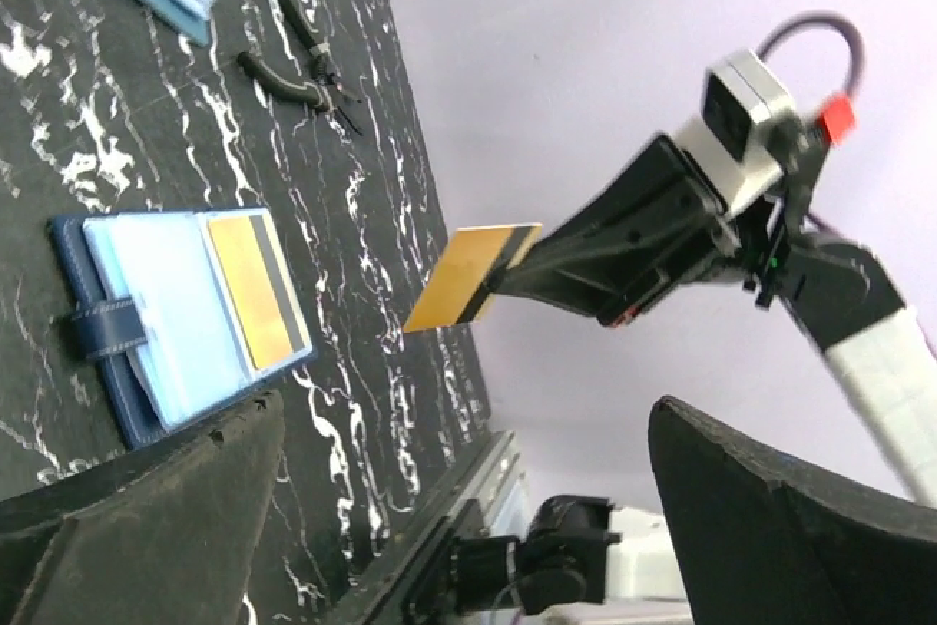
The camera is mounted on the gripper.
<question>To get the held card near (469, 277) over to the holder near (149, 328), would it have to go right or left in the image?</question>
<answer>left</answer>
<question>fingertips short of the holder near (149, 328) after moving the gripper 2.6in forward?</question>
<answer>yes</answer>
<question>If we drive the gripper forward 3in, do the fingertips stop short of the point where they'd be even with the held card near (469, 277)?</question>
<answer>yes</answer>
